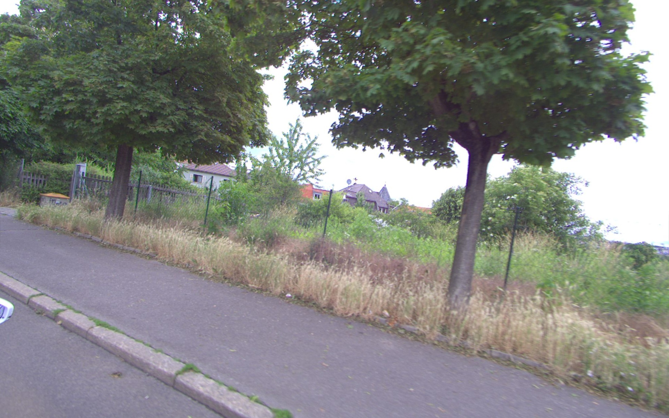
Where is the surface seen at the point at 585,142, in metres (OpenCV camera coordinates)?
(2.53, -0.74, 3.49)

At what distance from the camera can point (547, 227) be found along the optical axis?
15.2m

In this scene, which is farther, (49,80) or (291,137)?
(291,137)

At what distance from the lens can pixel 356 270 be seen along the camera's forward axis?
17.2ft

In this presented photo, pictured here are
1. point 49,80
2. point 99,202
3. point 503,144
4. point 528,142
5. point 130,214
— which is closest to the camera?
point 528,142

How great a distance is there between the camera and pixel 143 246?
6901 mm

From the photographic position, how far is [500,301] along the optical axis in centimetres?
474

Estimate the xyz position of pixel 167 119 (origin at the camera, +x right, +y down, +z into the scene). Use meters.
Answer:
(-3.38, -1.90, 6.89)

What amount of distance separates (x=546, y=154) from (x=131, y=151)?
856 centimetres

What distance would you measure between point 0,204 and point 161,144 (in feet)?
34.2

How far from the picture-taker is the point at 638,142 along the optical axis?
148 inches

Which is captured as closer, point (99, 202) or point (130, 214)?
point (130, 214)

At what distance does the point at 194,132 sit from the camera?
6.62 metres

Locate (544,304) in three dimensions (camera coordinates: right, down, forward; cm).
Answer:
(263, 104, 432)

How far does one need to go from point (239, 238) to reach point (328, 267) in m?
2.37

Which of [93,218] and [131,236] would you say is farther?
[93,218]

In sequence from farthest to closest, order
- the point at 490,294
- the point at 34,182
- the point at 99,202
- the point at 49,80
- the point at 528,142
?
the point at 34,182 → the point at 99,202 → the point at 49,80 → the point at 490,294 → the point at 528,142

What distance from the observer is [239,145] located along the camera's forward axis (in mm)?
7677

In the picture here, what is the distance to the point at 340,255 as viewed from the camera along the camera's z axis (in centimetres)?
609

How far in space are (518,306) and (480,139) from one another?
7.04ft

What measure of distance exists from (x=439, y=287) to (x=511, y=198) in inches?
373

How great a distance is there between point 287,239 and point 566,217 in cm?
1173

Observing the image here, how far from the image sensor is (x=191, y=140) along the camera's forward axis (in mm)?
6798
